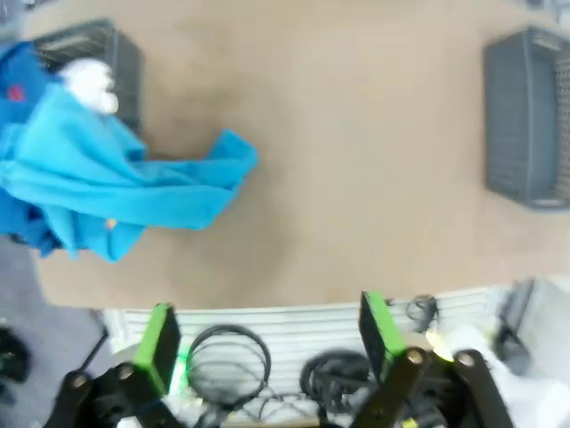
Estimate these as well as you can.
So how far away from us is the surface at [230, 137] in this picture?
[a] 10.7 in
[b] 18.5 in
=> [b]
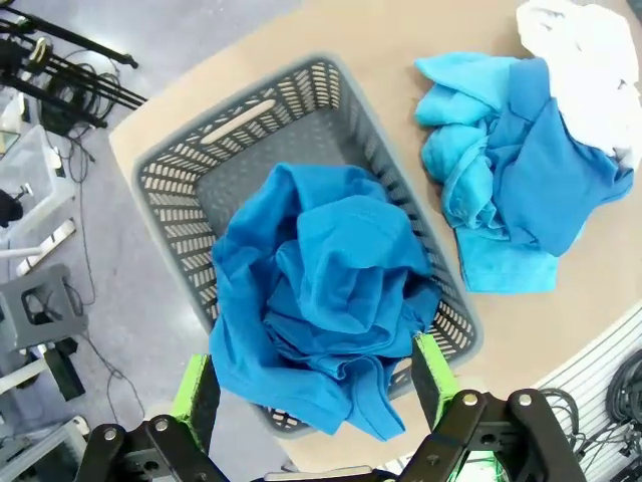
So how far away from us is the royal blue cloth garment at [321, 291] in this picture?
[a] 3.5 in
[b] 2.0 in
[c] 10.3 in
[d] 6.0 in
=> [c]
